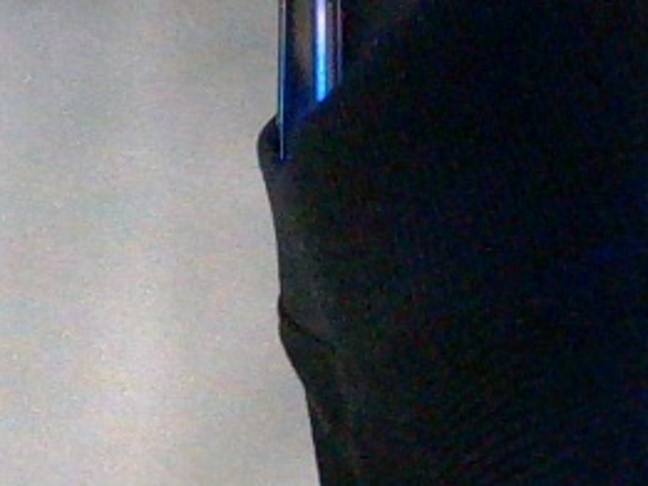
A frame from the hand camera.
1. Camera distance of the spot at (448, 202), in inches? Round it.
3 inches
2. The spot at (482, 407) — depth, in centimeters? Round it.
6 centimeters
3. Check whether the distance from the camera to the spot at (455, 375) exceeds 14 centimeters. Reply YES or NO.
NO
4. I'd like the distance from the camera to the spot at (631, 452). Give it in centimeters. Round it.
6 centimeters
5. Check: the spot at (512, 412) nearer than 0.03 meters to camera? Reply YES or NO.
NO
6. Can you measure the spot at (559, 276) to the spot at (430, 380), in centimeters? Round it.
1 centimeter
